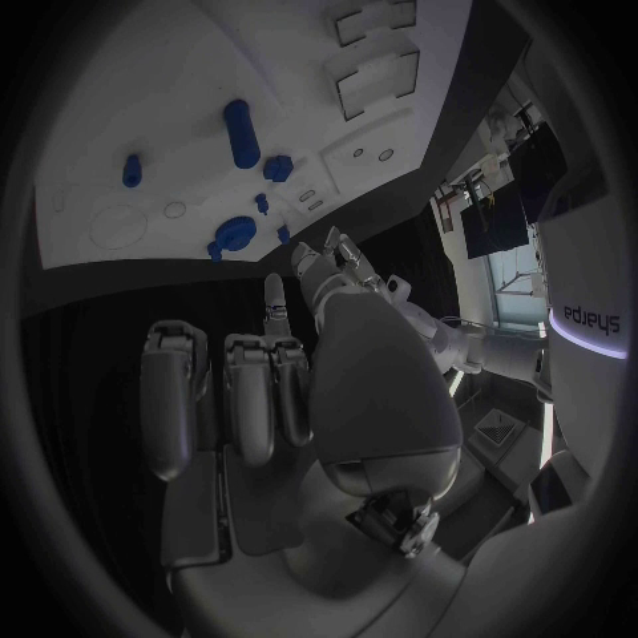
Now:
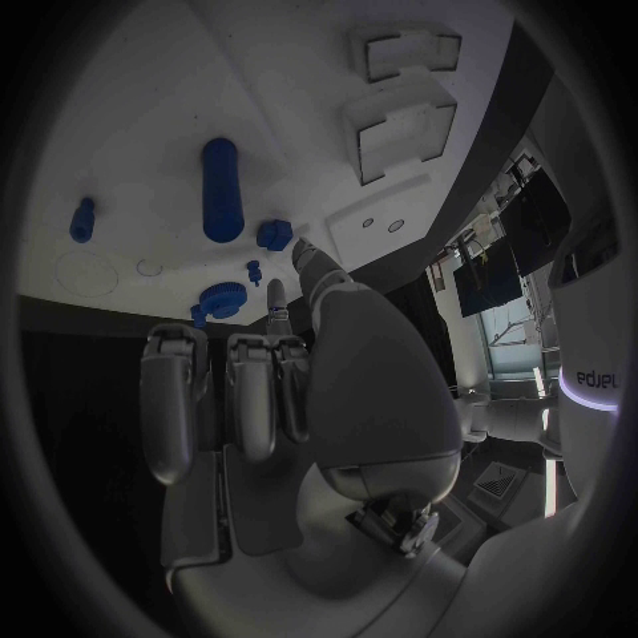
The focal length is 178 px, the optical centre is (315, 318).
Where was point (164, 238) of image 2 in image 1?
[190, 180]
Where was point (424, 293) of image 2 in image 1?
[430, 230]
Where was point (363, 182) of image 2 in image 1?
[347, 118]
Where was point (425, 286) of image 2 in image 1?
[432, 224]
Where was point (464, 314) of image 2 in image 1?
[470, 256]
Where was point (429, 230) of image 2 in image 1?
[423, 160]
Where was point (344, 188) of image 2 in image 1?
[333, 125]
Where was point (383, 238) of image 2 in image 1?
[376, 167]
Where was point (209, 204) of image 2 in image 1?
[236, 144]
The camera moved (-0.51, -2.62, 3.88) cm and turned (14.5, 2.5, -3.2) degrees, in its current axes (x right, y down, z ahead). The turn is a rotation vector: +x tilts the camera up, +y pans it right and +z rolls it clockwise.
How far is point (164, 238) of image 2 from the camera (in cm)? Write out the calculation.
In image 1: (190, 180)
Lens distortion: too large to triangulate
Depth ≈ 8.9 cm
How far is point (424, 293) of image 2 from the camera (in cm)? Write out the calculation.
In image 1: (430, 230)
Lens distortion: too large to triangulate
Depth ≈ 166.8 cm
